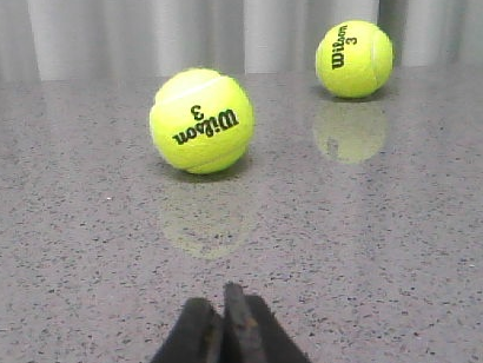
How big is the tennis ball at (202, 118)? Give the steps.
Physical span ≈ 6.7 cm
Edges: (185, 171), (218, 72)
Span in pixels = sqrt((218 - 185)^2 + (171 - 72)^2) = 104 px
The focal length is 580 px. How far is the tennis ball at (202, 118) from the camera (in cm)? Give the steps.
Depth = focal length * physical span / span in pixels = 580 * 6.7 / 104 = 37.4 cm
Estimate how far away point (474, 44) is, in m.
0.661
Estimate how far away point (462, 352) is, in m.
0.222
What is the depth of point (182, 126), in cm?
35.8
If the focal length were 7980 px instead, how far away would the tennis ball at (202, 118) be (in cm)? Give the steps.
Depth = focal length * physical span / span in pixels = 7980 * 6.7 / 104 = 514.1 cm
